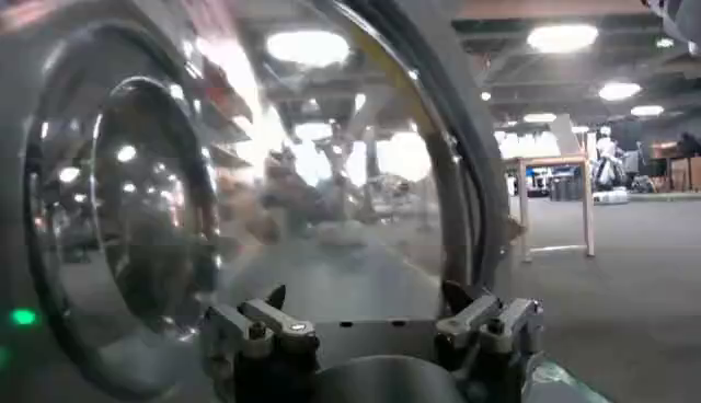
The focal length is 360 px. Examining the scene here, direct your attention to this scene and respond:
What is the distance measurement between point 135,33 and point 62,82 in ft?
0.602

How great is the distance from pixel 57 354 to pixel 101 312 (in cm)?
7.0

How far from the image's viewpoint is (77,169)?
415mm

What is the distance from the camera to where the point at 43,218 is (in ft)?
1.172

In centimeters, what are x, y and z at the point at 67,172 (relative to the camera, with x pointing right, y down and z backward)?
(-31.6, -3.8, -39.9)

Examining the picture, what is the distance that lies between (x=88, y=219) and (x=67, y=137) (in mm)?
95

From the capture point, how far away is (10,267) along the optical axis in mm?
311

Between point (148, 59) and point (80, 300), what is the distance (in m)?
0.385

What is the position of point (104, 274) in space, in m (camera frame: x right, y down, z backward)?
(-0.297, 0.082, -0.432)

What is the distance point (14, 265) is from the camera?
316 mm

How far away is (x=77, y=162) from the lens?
416 mm

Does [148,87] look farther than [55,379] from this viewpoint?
Yes

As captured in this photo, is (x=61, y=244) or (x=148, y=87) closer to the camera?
(x=61, y=244)

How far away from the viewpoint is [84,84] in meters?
0.433

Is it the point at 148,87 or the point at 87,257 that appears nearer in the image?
the point at 87,257

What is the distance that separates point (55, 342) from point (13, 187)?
0.494ft

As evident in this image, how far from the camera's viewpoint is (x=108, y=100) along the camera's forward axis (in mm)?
478

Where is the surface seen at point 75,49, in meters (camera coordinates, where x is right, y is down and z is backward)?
(-0.319, -0.180, -0.413)

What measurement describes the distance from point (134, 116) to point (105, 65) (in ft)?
0.268

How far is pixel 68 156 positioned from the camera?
0.404 meters

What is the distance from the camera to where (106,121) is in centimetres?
47.5
